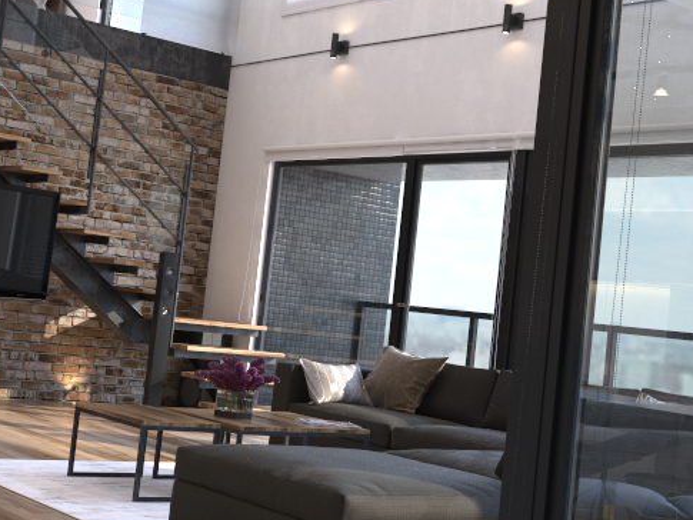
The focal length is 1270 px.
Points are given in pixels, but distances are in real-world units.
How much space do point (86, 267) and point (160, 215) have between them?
0.72 m

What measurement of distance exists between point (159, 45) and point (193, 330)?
238 cm

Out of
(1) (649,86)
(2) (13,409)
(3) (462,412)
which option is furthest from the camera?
(2) (13,409)

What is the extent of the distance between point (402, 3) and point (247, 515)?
5.37 m

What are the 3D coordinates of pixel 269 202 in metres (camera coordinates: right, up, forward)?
(-0.61, 0.46, 10.00)

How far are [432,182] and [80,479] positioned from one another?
3685mm

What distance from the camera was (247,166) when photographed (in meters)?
10.2

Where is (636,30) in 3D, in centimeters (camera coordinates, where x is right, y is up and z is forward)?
(67, 53, 295)

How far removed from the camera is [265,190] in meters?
10.0

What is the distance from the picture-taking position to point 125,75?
991cm

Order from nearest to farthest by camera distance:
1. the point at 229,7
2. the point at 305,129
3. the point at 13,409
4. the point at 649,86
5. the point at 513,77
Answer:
the point at 649,86 < the point at 513,77 < the point at 13,409 < the point at 305,129 < the point at 229,7

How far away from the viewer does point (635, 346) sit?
9.40 ft

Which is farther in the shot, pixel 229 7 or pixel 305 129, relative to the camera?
pixel 229 7

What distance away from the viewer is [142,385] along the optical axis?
10124 millimetres

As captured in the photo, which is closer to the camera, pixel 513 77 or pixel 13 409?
pixel 513 77

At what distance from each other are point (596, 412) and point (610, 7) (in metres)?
0.94

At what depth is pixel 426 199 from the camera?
8.71 meters

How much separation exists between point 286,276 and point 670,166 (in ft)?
23.1

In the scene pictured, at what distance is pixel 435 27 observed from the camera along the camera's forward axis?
8.70 metres

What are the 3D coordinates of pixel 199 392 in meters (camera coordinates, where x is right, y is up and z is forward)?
(-1.17, -1.05, 10.05)

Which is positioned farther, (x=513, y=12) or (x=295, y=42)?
(x=295, y=42)

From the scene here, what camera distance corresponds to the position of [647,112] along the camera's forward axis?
9.52ft

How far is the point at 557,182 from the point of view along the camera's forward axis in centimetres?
303
